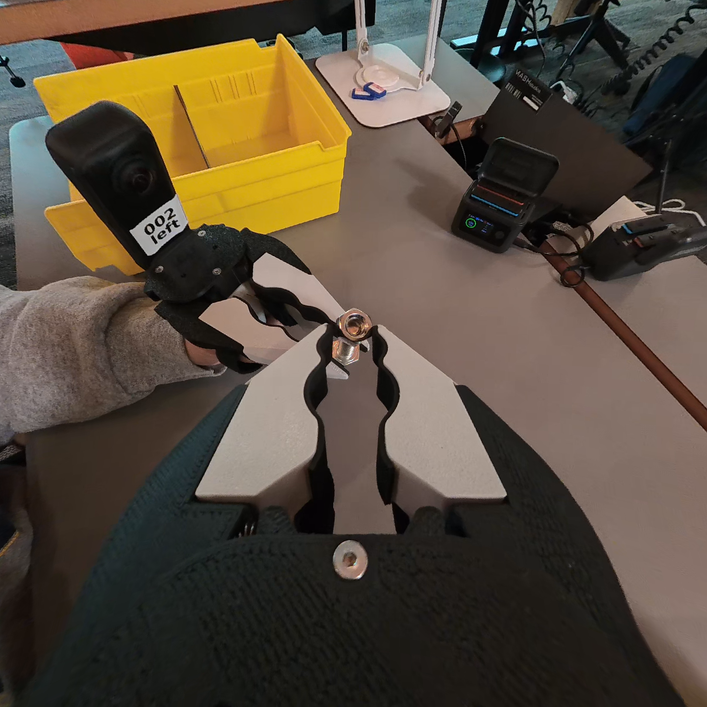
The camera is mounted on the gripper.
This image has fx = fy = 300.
Which is more close to camera, point (247, 456) or point (347, 530)?
A. point (347, 530) B. point (247, 456)
B.

So how far away from us is point (333, 273) in this picture?
A. 354 mm B. 743 mm
A.

how far point (40, 402) from point (669, 525)
A. 539 mm B. 1019 mm
A.

Point (43, 347) to point (97, 449), how far?
A. 164 mm B. 60 mm C. 271 mm D. 99 mm
D.

How far is point (333, 273) located from point (347, 530)?
A. 43 mm B. 266 mm C. 145 mm D. 79 mm
B.

Camera-wise, point (97, 449) or point (43, 347), which is closer?
A. point (97, 449) B. point (43, 347)
B.

Estimate the distance from the camera to point (40, 402).
A. 169 mm B. 246 mm
B.

Checking: how far is point (669, 525) from my camera right now?
A. 545 mm B. 254 mm C. 55 mm D. 118 mm
B.

